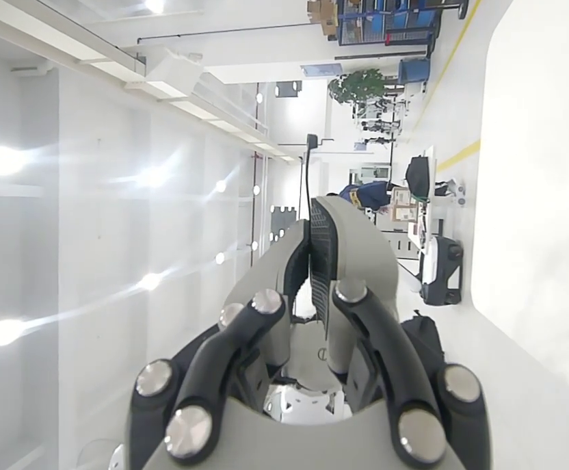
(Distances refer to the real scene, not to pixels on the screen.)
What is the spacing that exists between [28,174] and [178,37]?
282.2 cm

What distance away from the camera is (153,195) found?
5.283 metres

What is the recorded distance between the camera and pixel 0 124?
144.32 inches

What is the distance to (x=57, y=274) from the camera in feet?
13.006

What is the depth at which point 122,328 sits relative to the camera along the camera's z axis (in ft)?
16.507

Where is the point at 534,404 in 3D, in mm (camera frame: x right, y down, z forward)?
(1324, 888, 1565)

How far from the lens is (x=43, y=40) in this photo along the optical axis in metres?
3.431

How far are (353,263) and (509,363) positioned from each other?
2.333 meters

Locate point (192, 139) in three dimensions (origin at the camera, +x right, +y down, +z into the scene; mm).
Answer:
(-1765, -1883, 6004)

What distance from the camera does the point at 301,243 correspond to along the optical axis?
0.137m

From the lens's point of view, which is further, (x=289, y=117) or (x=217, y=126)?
(x=289, y=117)

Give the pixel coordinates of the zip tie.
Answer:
(306, 172)

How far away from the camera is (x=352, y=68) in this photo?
4953 millimetres

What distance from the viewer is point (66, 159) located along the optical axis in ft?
13.194

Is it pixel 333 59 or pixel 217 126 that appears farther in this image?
pixel 217 126

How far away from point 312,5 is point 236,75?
1.591 meters
